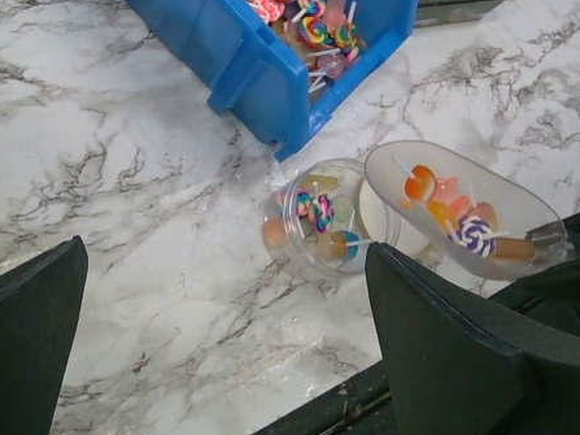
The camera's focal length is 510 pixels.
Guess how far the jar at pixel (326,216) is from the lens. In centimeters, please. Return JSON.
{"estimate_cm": 38.7}

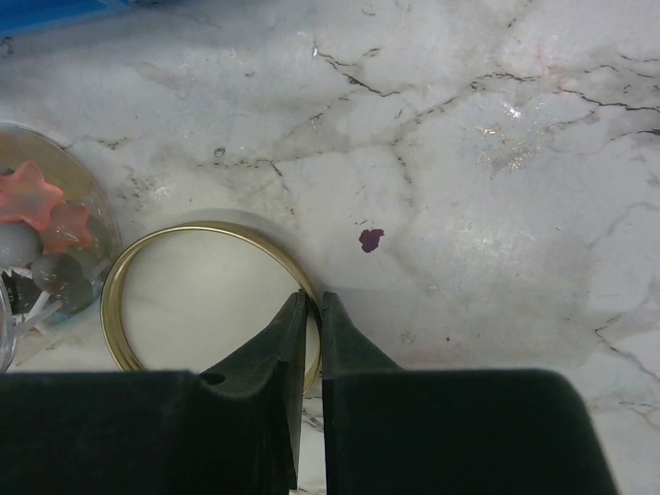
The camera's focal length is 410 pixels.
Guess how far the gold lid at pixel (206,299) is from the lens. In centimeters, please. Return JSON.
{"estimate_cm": 15.7}

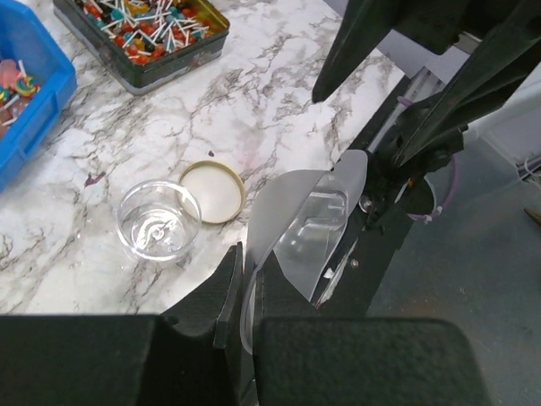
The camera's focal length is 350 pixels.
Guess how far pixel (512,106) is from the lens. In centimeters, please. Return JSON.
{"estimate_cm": 41.1}

